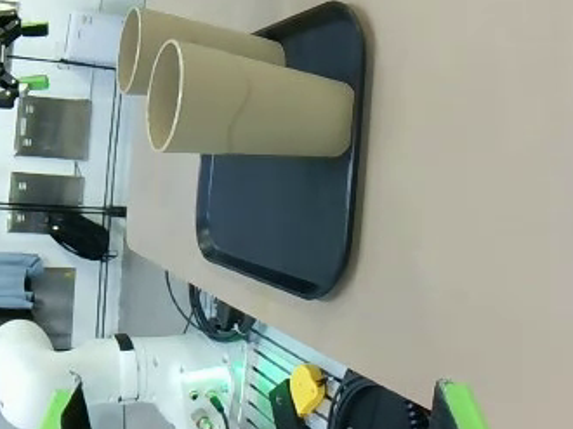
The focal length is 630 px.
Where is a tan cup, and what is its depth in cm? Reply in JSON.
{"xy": [216, 103], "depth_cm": 44.4}
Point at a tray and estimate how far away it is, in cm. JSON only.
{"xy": [273, 216], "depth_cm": 63.7}
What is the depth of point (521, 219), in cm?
35.4
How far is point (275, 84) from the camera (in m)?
0.470
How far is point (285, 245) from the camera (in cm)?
61.3
